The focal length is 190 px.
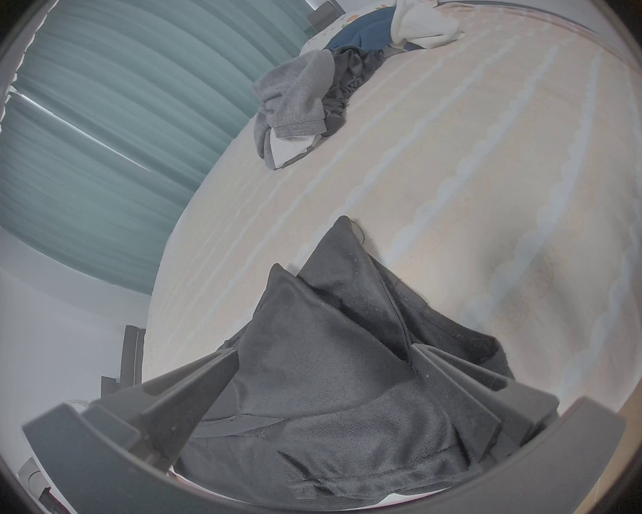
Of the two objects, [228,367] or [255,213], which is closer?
[228,367]

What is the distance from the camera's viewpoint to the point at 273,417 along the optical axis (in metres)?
0.139

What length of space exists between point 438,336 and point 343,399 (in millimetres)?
77

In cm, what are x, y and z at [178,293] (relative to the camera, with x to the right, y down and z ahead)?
(-48.6, 12.3, 53.5)

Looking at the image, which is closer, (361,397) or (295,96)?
(361,397)

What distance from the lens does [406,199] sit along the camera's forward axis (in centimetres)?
15.6

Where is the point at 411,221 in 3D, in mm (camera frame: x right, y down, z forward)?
(76, -29, 147)

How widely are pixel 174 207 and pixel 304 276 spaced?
1.817 metres

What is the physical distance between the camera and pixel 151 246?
1517 millimetres

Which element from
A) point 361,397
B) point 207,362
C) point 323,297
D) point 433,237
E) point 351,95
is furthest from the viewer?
point 351,95

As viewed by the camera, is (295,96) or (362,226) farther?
(295,96)

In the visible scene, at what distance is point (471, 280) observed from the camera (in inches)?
4.15

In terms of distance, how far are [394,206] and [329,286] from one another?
93 mm

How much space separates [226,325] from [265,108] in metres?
0.413

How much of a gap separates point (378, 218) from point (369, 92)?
277 mm

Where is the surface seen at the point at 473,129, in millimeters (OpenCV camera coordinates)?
(152, -126, 130)

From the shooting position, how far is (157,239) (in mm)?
1502

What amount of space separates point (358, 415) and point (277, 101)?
41.5 centimetres

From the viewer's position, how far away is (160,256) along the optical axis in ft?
5.360

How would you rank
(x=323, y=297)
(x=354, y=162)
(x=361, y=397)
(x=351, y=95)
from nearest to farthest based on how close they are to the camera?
(x=361, y=397), (x=323, y=297), (x=354, y=162), (x=351, y=95)

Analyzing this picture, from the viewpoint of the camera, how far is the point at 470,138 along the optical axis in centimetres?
13.1

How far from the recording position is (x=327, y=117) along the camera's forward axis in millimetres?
251

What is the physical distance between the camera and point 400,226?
0.499ft
